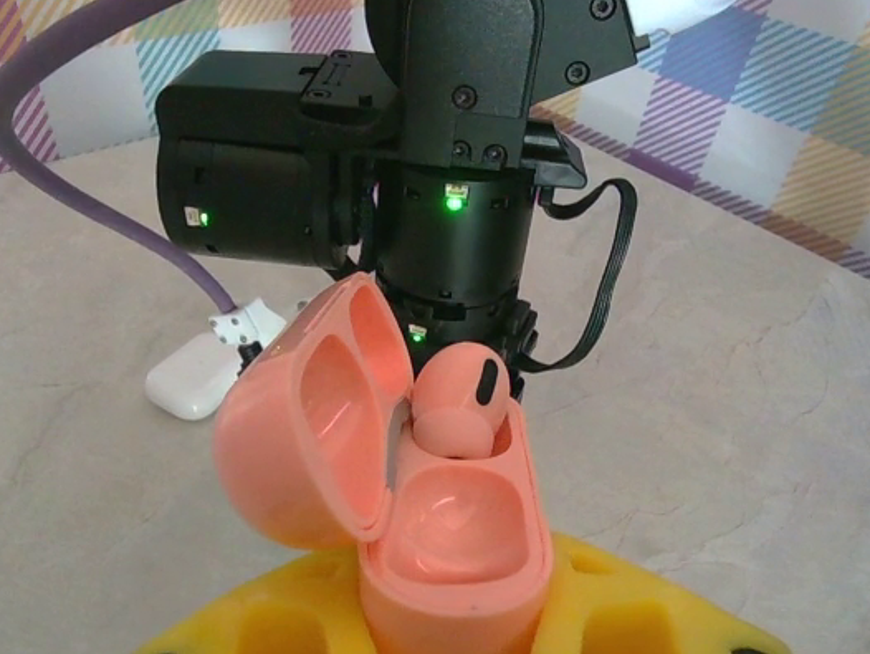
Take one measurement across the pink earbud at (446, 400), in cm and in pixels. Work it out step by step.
Physical span ≈ 1.5 cm
Endpoints: (412, 400), (508, 400)
Span in the image = 508 − 412 = 96 px
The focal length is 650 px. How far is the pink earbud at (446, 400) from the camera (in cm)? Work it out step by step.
Depth = focal length × physical span ÷ span in the image = 650 × 1.5 ÷ 96 = 10.2 cm
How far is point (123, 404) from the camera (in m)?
0.37
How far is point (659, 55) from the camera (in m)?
0.73
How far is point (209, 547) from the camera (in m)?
0.31
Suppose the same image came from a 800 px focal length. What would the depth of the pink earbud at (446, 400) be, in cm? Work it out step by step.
Depth = focal length × physical span ÷ span in the image = 800 × 1.5 ÷ 96 = 12.5 cm
